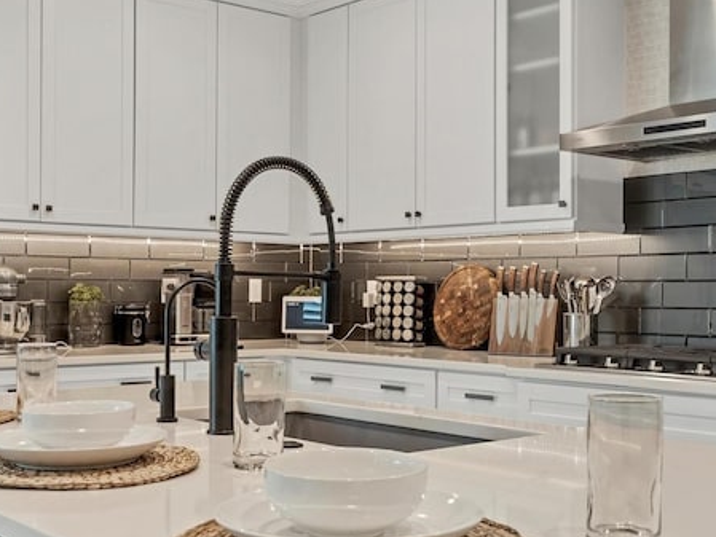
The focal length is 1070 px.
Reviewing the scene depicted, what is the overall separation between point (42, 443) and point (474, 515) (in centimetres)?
70

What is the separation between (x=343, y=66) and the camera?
16.4ft

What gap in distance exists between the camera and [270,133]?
510 cm

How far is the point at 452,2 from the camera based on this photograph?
449cm

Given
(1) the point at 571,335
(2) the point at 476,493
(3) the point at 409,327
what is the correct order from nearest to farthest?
(2) the point at 476,493, (1) the point at 571,335, (3) the point at 409,327

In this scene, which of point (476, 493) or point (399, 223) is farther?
point (399, 223)

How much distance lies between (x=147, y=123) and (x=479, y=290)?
162cm

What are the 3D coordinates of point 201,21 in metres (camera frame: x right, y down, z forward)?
(-0.71, -1.12, 4.87)

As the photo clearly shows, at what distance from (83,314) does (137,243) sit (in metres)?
0.49

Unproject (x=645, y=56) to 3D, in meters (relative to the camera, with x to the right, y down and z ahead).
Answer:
(1.12, -0.83, 4.20)

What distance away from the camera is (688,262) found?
395 centimetres

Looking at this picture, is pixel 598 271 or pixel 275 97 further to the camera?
pixel 275 97

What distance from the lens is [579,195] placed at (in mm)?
4006

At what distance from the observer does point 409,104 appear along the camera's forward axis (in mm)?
4671

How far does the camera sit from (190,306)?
4.88m

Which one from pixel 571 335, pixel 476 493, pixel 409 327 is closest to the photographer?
pixel 476 493

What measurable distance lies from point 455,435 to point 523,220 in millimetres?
2176

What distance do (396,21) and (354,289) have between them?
139 cm

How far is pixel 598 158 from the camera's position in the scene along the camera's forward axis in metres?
4.11

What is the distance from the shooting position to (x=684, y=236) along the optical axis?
3.97 meters

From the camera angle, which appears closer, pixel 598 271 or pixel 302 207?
pixel 598 271

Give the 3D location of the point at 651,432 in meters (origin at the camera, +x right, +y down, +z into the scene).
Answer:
(0.29, 0.16, 1.04)

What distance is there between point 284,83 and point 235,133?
40cm
